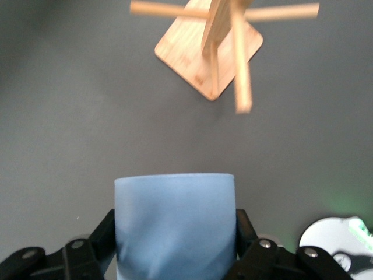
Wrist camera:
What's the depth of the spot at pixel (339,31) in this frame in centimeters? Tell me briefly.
44.9 centimetres or so.
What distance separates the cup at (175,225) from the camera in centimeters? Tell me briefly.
About 10.4 centimetres.
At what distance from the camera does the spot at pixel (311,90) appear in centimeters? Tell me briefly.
Approximately 47.6 centimetres.
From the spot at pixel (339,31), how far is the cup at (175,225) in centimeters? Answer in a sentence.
It's about 53.1 centimetres.
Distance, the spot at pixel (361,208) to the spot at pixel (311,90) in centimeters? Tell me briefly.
About 31.7 centimetres apart.
